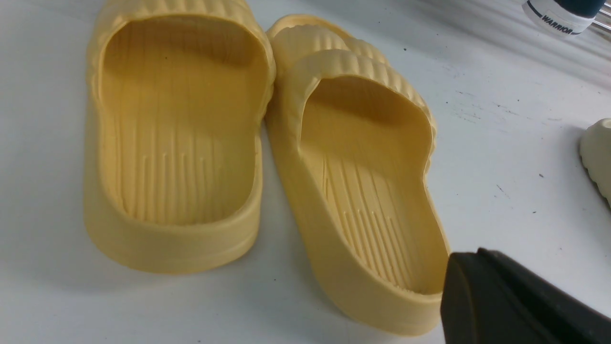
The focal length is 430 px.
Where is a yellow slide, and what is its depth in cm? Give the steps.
Pixel: (363, 191)
Opposite edges: (282, 183), (429, 166)
Size in pixels = √((429 - 282)² + (183 - 166)²) = 148 px
Real size ≈ 9.4 cm
Distance from the camera = focal length · real size / size in pixels = 430 · 9.4 / 148 = 27.3 cm
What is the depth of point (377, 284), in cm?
19.3
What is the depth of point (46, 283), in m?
0.176
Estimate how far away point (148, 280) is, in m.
0.191
